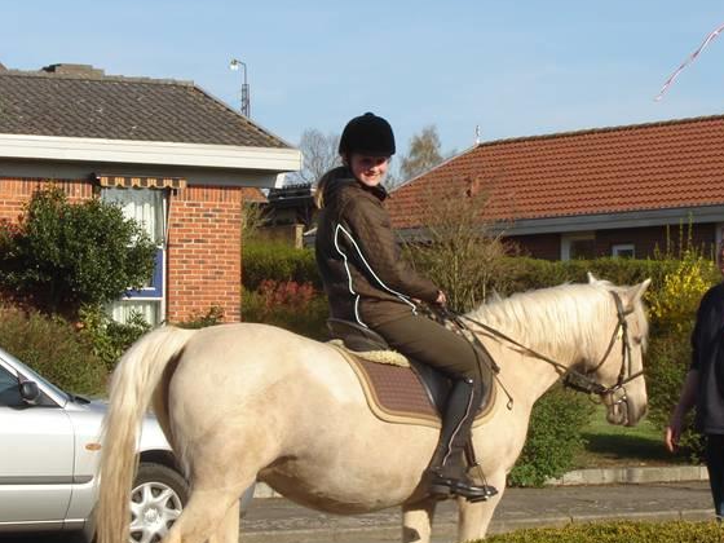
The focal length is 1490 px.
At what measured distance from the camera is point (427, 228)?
27835 mm

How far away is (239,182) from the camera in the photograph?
2466cm

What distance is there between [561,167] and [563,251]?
358 centimetres

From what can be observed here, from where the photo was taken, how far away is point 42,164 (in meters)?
23.2

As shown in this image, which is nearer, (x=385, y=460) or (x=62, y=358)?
(x=385, y=460)

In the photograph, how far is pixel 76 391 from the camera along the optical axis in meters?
17.5

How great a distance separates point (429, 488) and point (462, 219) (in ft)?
60.6

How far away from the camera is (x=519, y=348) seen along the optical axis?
27.0 feet

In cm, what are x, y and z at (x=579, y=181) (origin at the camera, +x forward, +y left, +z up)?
(3794, -554, 229)

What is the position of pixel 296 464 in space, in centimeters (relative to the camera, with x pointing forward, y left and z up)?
(725, 32, -94)

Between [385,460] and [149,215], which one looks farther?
[149,215]

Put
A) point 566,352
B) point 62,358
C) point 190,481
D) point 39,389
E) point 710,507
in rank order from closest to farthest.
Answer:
point 190,481, point 566,352, point 39,389, point 710,507, point 62,358

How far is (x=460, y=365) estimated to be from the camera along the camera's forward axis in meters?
7.56

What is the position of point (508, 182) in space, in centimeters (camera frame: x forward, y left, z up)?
(3966, -390, 235)

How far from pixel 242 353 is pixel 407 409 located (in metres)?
0.90

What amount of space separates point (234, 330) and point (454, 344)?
3.75 feet

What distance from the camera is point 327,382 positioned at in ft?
23.7

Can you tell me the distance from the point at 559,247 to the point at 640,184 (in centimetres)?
251

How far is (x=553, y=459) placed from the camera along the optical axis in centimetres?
1610

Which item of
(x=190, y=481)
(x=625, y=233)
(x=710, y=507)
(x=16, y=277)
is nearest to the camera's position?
(x=190, y=481)

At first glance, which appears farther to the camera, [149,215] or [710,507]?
[149,215]

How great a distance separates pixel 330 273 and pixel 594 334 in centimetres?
179

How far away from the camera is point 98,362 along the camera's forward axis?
821 inches
